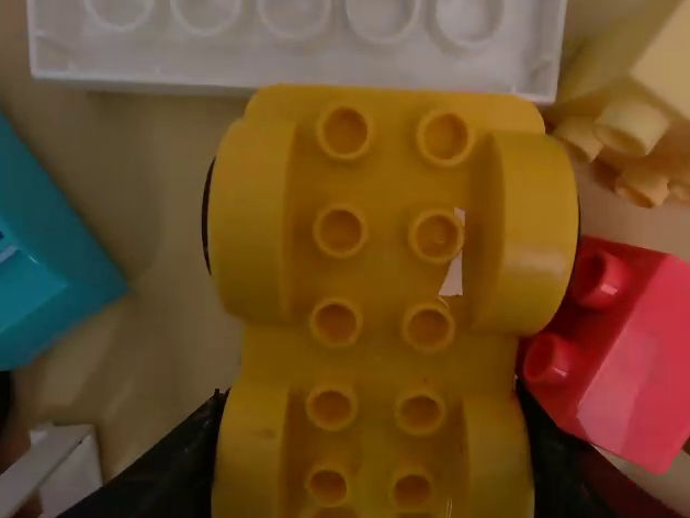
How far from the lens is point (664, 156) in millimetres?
76

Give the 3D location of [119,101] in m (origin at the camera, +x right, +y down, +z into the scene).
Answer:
(-0.050, -0.035, 0.096)

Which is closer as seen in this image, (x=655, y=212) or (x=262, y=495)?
(x=262, y=495)

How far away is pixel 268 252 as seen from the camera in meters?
0.07

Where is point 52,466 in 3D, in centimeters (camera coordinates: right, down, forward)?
(-6.3, 4.5, 9.3)

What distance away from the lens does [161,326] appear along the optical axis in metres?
0.10

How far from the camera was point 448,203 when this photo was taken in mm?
69

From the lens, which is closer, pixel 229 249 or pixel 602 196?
pixel 229 249

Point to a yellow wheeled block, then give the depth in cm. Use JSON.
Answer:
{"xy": [385, 272], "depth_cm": 7.1}

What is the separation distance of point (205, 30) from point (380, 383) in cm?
7.3

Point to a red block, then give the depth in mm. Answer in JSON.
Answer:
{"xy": [626, 371], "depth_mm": 69}

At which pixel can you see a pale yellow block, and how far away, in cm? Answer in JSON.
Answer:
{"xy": [643, 74], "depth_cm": 6.4}

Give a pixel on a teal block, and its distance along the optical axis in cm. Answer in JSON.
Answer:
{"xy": [51, 261], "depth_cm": 7.8}

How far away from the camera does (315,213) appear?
70 millimetres

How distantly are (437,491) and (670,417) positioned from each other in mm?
42

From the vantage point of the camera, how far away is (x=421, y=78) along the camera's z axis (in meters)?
0.08

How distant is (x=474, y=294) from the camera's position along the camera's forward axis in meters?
0.07

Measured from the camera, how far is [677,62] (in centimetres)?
6.2

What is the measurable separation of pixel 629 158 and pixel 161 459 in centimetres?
10.0

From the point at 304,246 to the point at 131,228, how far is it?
0.05 meters

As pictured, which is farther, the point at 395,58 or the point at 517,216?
the point at 395,58
